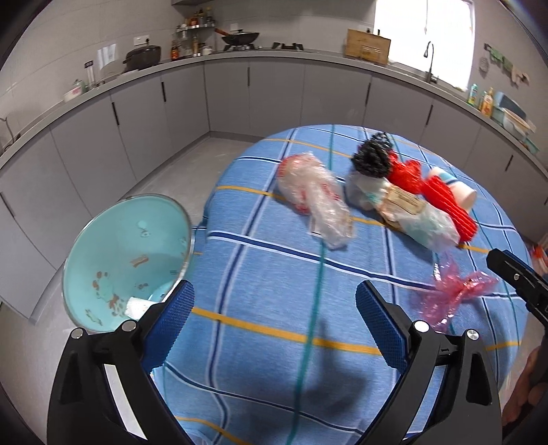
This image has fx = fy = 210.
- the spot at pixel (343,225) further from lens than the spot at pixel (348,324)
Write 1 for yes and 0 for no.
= 1
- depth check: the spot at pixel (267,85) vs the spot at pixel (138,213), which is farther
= spot at pixel (267,85)
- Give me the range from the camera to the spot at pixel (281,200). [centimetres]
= 25.5
